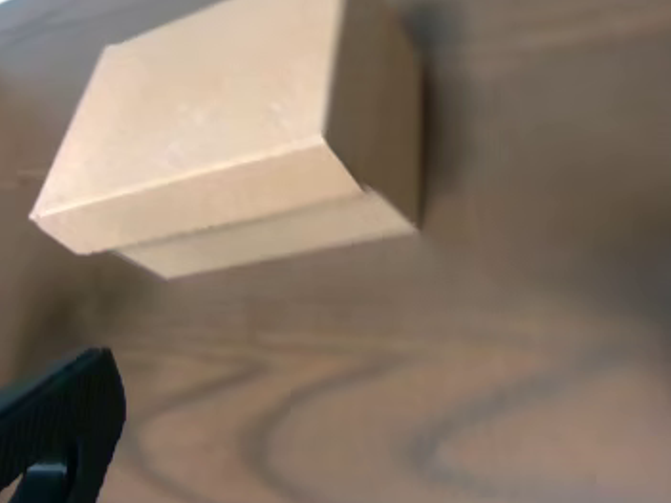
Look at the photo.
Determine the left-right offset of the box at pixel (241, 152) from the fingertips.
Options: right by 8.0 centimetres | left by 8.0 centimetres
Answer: left by 8.0 centimetres
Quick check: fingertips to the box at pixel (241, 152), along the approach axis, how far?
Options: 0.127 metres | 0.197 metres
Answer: 0.197 metres
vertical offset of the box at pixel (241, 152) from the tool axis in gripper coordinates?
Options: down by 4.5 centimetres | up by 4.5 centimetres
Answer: down by 4.5 centimetres
